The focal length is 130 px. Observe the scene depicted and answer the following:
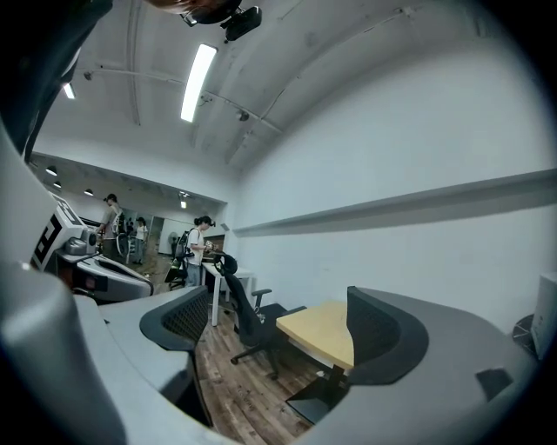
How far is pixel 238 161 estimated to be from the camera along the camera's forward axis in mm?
2925

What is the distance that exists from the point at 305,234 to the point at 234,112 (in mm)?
2283

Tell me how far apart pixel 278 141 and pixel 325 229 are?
174.3 cm

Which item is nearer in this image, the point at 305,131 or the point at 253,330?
the point at 253,330

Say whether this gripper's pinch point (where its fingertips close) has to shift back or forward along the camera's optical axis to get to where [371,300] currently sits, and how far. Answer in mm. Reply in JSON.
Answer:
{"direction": "back", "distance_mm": 44}

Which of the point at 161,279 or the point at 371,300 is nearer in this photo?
the point at 371,300

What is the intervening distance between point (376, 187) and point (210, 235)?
526.3cm

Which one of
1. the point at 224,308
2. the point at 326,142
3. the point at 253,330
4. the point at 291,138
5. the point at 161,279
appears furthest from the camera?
the point at 161,279

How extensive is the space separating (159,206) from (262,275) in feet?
15.562

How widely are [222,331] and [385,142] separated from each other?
2.545 metres

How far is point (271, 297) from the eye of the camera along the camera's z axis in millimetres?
1586

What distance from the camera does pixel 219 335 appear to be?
47.85 inches

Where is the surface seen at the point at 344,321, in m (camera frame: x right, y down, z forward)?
(0.377, 0.568, 0.605)

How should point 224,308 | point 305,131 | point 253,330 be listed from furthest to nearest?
point 224,308, point 305,131, point 253,330

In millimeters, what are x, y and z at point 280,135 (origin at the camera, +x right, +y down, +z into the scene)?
(35, -1506, 2020)

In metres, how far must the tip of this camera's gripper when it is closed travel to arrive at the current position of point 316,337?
0.615

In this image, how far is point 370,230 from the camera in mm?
895

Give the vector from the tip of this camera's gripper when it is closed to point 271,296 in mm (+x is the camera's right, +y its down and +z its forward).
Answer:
(-80, 914, 1469)

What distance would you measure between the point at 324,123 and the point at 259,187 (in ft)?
4.412

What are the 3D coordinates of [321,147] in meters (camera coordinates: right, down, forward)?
(0.454, -0.798, 1.246)

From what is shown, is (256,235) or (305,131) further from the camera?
(256,235)

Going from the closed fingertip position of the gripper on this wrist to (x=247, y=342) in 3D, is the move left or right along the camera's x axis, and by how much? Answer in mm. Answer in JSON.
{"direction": "left", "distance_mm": 242}

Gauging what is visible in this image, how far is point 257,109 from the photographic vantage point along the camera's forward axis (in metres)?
1.669

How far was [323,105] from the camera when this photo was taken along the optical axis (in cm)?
133.3

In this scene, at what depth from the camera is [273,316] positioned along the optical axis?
3.699 feet

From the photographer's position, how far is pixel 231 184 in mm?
3006

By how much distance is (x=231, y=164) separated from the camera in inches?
119.79
